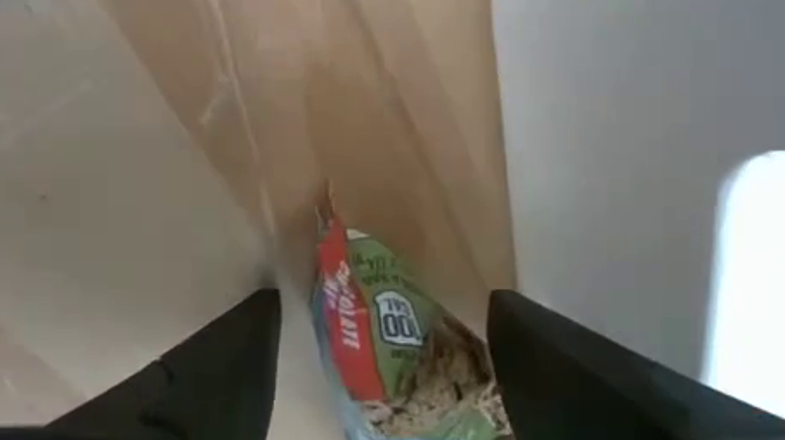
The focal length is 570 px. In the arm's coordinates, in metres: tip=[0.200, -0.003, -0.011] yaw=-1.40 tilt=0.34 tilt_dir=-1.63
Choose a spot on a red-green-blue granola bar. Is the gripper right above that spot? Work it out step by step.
Red-green-blue granola bar: at (394, 355)
Where the gripper would land: (384, 312)
Offset right in the image ~ -0.001 m
Offset up in the image ~ -0.004 m
Image right, in the arm's axes = (cos(yaw), sin(yaw)) = (cos(-1.40), sin(-1.40)) = (0.170, -0.985)
Image up, in the arm's axes = (-sin(yaw), cos(yaw)) = (0.985, 0.170)
Move = offset right * image right + offset up * image up = -0.001 * (0.170, -0.985) + (-0.004) * (0.985, 0.170) = (-0.004, 0.000) m
New position = tip + move = (0.200, -0.003) + (-0.004, 0.000) = (0.196, -0.003) m
Distance to move = sqrt((-0.004)**2 + 0.000**2) = 0.004 m
Lined up (within 0.02 m)? 0.004 < 0.02, so yes
